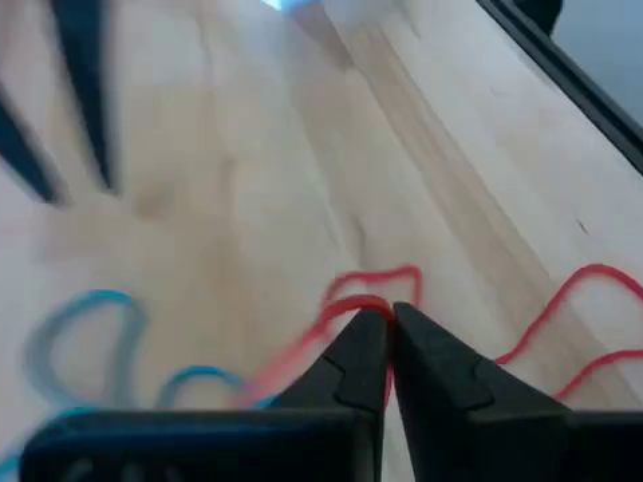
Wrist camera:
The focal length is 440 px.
Operator: Depth to the spot at pixel <18, 44>, please. Answer in a sentence.
Robot: It's about 0.302 m away.
Operator: Tell me the distance from the camera to the spot at pixel <174, 443>. Answer in a sentence.
Robot: It's roughly 0.036 m from the lens.
Operator: Range to the spot at pixel <332, 336>? Answer in a sentence.
Robot: Its depth is about 0.164 m.
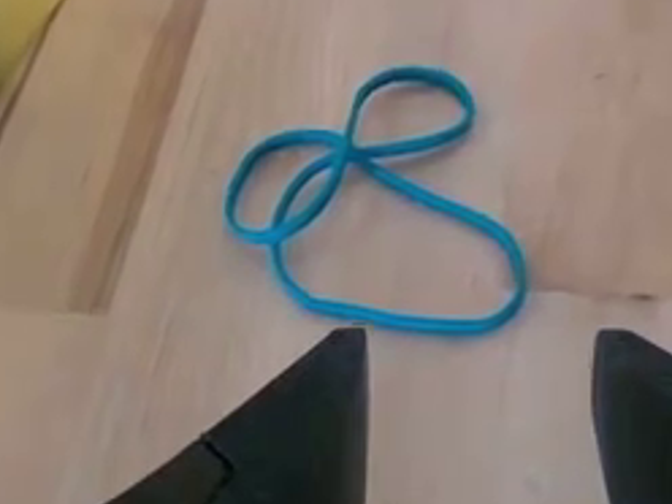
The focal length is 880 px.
Operator: Depth to the spot at pixel <380, 231>, please. Answer in a sentence.
Robot: It's about 0.204 m away.
Operator: Tell me the distance from the camera to the spot at pixel <643, 50>. Answer in a sentence.
Robot: It's roughly 0.223 m from the lens.
Operator: Range to the spot at pixel <136, 407>? Answer in a sentence.
Robot: Its depth is about 0.189 m.
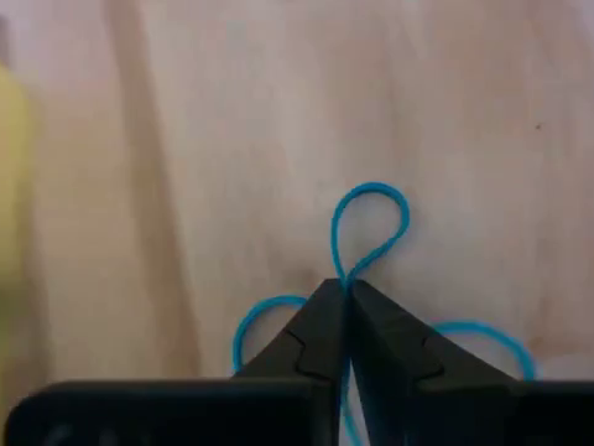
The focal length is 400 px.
Operator: Depth to the spot at pixel <494, 51>, please. Answer in a sentence.
Robot: It's about 0.120 m away.
Operator: Tell me the distance from the camera to the spot at pixel <68, 108>. Answer in a sentence.
Robot: It's roughly 0.127 m from the lens.
Operator: Range to the spot at pixel <212, 53>? Answer in a sentence.
Robot: Its depth is about 0.126 m.
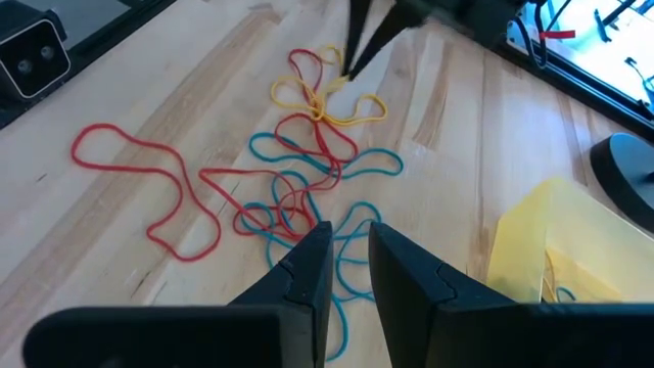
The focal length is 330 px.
Operator: Depth to the spot at pixel <58, 153>, please. Answer in a sentence.
Robot: It's about 0.226 m away.
Operator: Tell me the distance from the camera to the spot at pixel <649, 247>. Answer in a sentence.
Robot: It's roughly 0.302 m from the lens.
Operator: Range to the spot at pixel <480, 174>? Answer in a sentence.
Robot: Its depth is about 0.367 m.
